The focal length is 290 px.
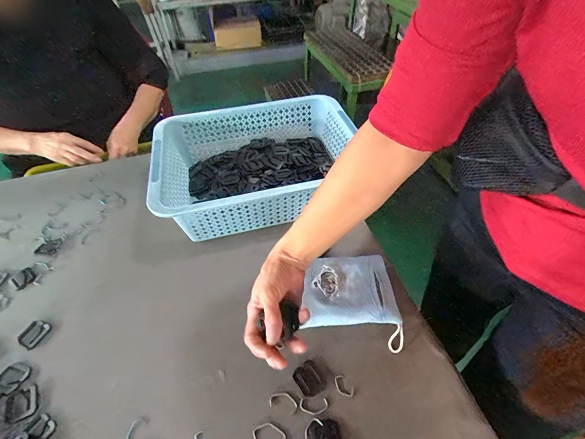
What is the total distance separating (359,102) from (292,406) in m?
1.34

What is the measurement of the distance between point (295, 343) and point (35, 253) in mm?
519

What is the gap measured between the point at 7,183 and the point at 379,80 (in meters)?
1.41

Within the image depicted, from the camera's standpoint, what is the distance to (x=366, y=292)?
0.44 metres

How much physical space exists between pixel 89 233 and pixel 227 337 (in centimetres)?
36.1

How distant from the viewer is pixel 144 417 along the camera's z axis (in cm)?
37.4

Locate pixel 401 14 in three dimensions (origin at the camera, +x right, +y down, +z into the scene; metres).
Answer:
(0.661, -1.245, 1.776)

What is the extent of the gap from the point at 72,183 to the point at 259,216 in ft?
1.50

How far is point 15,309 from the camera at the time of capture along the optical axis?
1.538 feet

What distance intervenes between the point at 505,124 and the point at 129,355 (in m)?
0.56

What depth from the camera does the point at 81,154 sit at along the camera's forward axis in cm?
69.8

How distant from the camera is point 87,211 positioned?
0.60 m

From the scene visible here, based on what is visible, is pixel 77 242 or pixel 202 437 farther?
pixel 77 242

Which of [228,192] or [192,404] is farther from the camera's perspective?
[228,192]

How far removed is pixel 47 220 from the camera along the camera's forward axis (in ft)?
1.93

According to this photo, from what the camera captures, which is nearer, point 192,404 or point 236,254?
point 192,404

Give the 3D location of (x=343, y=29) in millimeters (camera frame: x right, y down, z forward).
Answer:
(309, -1149, 1764)

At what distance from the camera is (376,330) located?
432mm

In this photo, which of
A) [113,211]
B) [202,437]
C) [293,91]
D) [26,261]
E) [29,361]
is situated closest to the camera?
[202,437]

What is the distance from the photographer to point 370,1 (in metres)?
2.16

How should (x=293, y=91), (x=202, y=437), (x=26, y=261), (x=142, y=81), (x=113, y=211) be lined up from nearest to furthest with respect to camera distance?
(x=202, y=437), (x=26, y=261), (x=113, y=211), (x=142, y=81), (x=293, y=91)

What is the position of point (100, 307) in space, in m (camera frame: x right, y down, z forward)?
(-0.304, 0.139, 0.463)

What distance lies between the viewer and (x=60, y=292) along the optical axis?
48.4 cm
